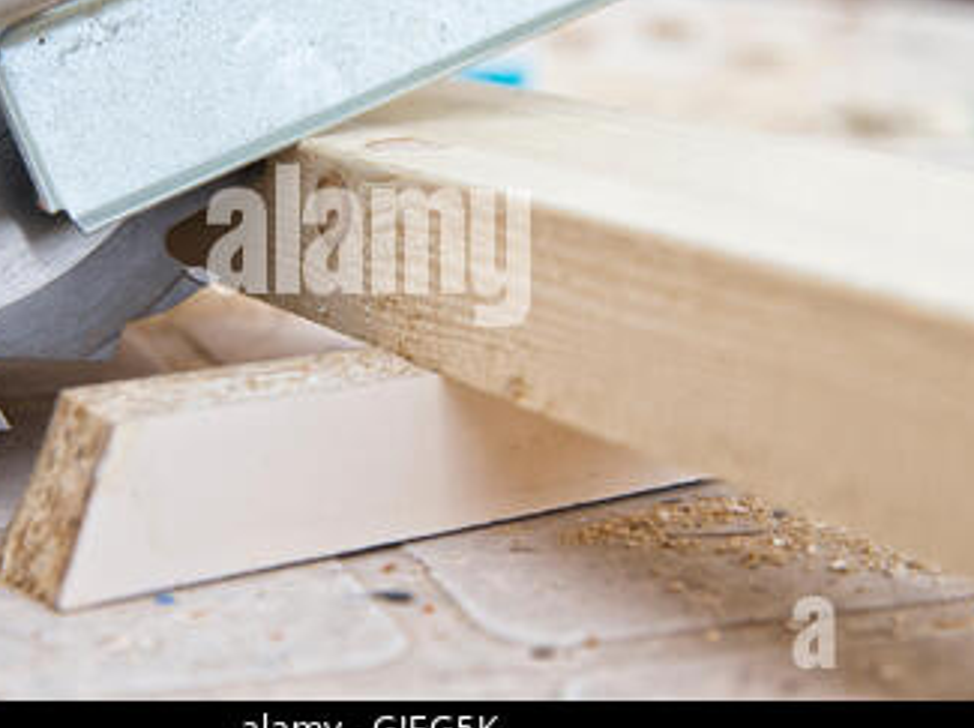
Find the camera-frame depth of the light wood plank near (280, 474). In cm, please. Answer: Its depth is about 42.1 centimeters.
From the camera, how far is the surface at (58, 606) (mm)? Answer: I'd estimate 407 millimeters.
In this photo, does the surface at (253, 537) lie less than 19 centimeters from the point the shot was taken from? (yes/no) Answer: No.
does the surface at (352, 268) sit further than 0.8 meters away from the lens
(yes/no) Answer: No.
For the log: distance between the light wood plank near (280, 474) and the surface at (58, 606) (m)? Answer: That's roughly 0.041 meters.
